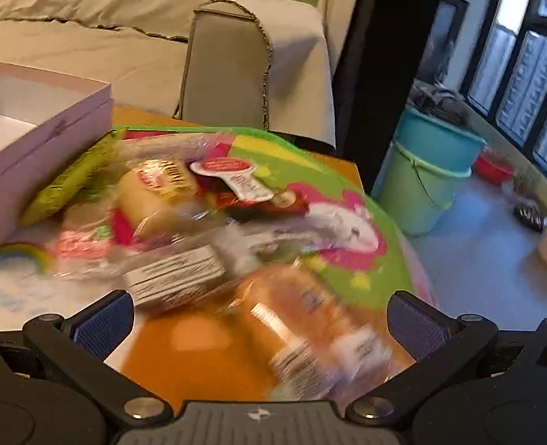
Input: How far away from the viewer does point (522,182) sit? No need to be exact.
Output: Depth: 82 inches.
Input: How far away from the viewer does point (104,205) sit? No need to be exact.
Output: Depth: 11 inches.
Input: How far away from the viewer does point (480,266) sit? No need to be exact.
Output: Depth: 55 inches.
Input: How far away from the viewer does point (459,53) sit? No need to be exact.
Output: Depth: 125 inches.
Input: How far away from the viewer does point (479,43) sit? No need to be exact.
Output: Depth: 121 inches.
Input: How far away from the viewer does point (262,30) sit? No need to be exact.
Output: Depth: 24 inches.
